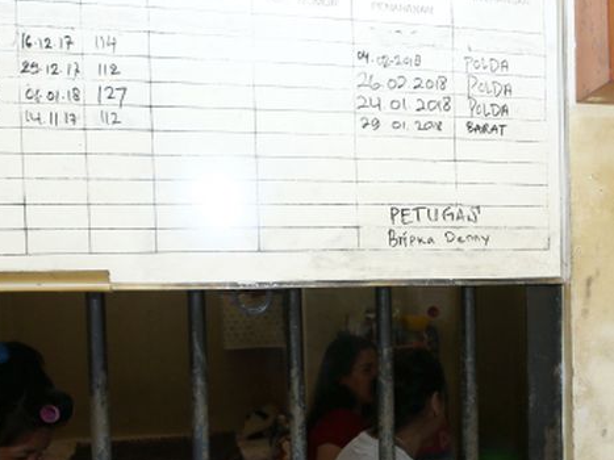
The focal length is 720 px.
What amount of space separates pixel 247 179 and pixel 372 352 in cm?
268

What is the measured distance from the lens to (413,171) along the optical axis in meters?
1.18

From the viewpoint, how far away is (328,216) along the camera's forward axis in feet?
3.79

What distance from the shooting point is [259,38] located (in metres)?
1.15

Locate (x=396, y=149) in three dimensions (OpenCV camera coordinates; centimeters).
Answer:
(15, -13, 118)

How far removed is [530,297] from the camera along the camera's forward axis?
50.2 inches

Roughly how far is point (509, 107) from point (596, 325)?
1.33 ft

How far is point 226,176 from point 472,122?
42 cm

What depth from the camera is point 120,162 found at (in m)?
1.11

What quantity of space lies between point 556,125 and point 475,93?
159mm

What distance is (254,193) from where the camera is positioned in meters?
1.13

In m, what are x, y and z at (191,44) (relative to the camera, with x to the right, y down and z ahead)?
(-0.17, -0.28, 1.13)

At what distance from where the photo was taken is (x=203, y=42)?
1135mm

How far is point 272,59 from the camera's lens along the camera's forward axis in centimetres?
115

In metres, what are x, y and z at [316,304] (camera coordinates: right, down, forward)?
(0.10, 0.59, 5.65)

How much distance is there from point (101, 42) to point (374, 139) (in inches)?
16.9

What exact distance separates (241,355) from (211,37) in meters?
6.10

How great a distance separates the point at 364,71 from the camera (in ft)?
3.83
